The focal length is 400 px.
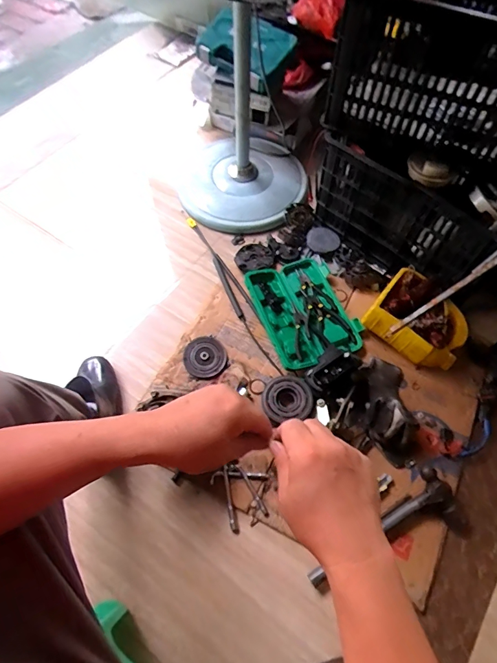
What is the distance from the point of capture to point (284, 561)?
2.558 feet

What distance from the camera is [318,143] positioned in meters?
1.045

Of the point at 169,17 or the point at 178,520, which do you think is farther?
the point at 169,17

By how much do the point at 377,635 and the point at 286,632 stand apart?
54.7 cm

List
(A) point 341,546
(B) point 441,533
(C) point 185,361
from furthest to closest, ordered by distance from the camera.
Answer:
(C) point 185,361, (B) point 441,533, (A) point 341,546

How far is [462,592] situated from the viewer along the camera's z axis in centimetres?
77.4

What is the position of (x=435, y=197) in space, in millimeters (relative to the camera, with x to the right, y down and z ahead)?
(409, -293, 885)

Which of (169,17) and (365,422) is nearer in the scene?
(365,422)

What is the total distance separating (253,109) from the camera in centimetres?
116.5

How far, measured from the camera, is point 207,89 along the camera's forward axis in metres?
1.346

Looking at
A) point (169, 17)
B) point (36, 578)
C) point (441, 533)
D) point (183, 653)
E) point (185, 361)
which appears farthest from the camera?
point (169, 17)

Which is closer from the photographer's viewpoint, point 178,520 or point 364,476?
point 364,476

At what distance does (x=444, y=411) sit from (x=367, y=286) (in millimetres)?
355

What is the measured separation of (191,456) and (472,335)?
890 mm

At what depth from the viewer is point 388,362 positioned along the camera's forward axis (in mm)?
971

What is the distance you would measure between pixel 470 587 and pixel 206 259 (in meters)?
0.953

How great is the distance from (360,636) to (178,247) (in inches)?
40.17

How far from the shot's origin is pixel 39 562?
1.475ft

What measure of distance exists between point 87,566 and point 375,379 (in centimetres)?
71.5

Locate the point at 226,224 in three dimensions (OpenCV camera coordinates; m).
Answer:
(-0.064, -0.305, 1.151)

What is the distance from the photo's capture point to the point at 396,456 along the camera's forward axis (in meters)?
0.862

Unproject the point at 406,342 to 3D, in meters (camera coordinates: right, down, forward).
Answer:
(0.363, 0.026, 0.926)

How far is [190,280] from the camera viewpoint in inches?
42.99
